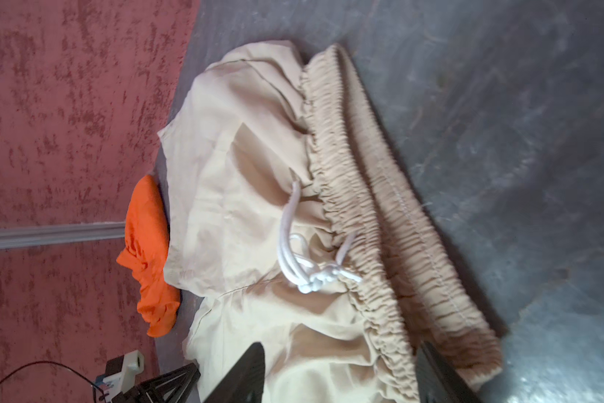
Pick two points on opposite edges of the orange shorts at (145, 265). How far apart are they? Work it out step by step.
Real size ≈ 32.0 cm
Edges: (132, 192), (159, 337)
Size in pixels = √((159 − 132)² + (337 − 192)²) = 147 px
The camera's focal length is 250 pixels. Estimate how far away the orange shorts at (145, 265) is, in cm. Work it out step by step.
Distance = focal length × real size ÷ size in pixels = 250 × 32.0 ÷ 147 = 54.4 cm
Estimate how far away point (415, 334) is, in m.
0.15
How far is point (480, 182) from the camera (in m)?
0.14
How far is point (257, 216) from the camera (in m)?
0.25
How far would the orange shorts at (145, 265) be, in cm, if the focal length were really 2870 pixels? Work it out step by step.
Distance = focal length × real size ÷ size in pixels = 2870 × 32.0 ÷ 147 = 624.8 cm
